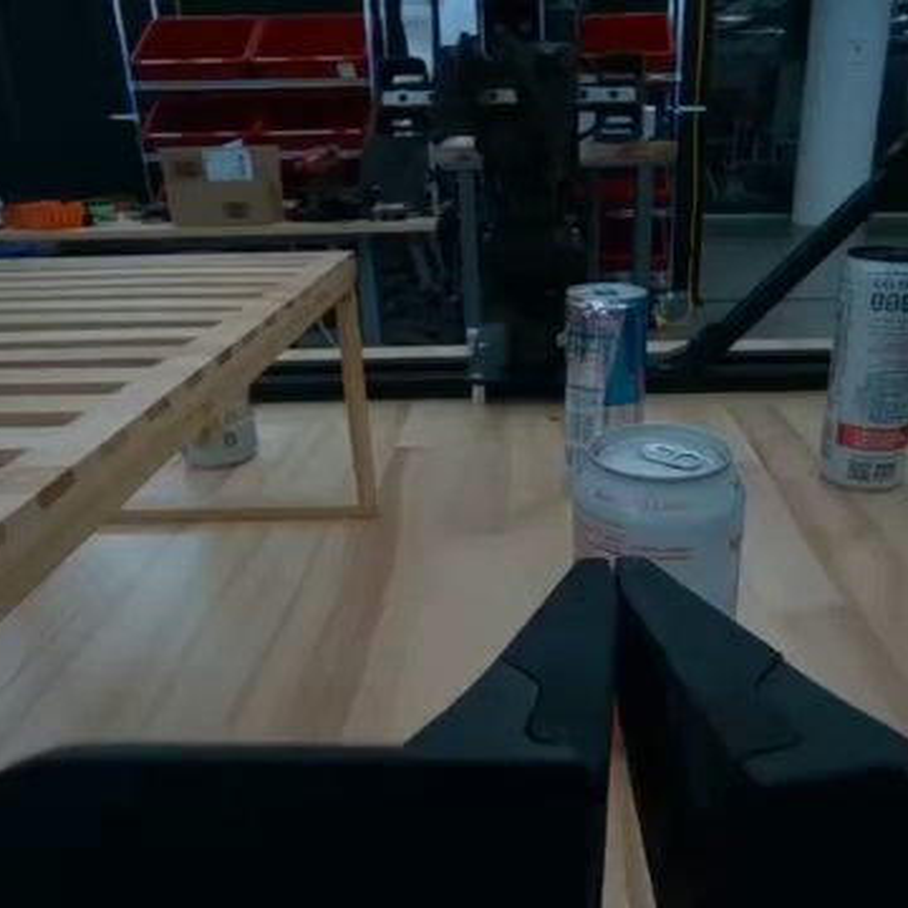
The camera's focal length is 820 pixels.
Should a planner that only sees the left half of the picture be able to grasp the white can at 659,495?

no

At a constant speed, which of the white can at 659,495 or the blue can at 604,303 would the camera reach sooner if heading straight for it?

the white can

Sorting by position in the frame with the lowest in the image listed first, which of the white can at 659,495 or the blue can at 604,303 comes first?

the white can

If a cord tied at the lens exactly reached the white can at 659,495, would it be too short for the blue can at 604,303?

yes

